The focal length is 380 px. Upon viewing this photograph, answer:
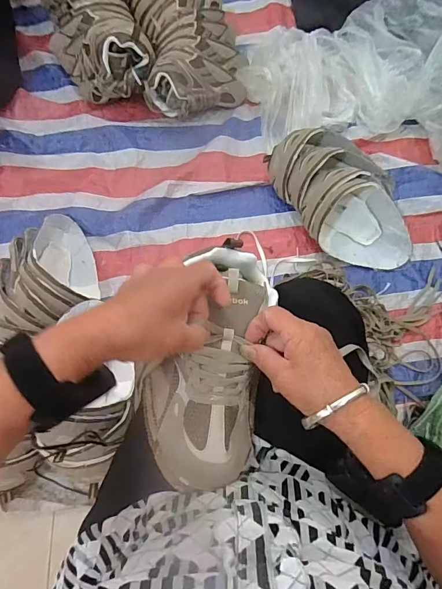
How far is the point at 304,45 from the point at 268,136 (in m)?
0.21

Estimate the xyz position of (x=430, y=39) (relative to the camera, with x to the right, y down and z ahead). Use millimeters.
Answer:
(523, -638, 938)

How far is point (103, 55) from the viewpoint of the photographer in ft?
2.67

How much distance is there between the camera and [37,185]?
925 millimetres

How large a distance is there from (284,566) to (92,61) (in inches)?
39.11

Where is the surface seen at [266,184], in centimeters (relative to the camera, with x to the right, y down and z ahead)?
(11.1, -26.7, 91.5)

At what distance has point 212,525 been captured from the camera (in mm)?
283

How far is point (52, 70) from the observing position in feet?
3.43

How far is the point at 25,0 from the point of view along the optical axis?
109.6 centimetres

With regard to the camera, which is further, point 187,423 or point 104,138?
point 104,138

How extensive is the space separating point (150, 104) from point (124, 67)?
9.1 cm

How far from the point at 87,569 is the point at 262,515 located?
6.89 inches

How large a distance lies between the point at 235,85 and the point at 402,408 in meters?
0.84

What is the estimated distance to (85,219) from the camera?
886mm

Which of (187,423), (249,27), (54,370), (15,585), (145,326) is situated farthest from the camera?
(249,27)

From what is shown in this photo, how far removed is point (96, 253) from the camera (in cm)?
87.8

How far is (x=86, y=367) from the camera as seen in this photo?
26.4 cm

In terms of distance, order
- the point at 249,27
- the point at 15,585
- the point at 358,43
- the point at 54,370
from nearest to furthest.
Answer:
the point at 54,370 → the point at 15,585 → the point at 358,43 → the point at 249,27

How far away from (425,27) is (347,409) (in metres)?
1.08

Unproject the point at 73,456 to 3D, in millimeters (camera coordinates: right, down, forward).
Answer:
(-253, 279, 645)

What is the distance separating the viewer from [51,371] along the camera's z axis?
25.0 centimetres

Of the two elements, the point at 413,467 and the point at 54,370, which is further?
the point at 413,467

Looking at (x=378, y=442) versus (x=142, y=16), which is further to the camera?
(x=142, y=16)
